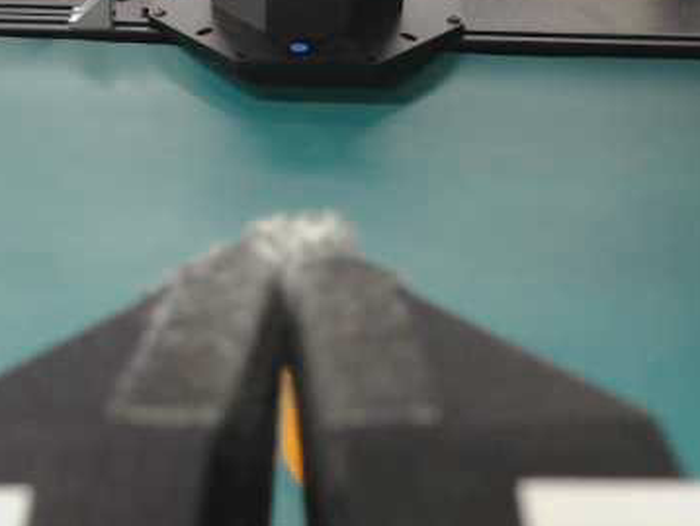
Check whether the distance from the camera to pixel (x=401, y=102) exceeds 30 cm.
=> Yep.
Tell me the distance between pixel (x=22, y=302) and pixel (x=370, y=237). Answer in a sentence.
=> I get 17.4 cm.
Can you see whether pixel (x=656, y=51) or pixel (x=22, y=302) is farther from the camera? Tell me briefly.
=> Looks like pixel (x=656, y=51).
Estimate the camera's range to pixel (x=4, y=349). Tell me briefly.
=> Roughly 55.4 cm.
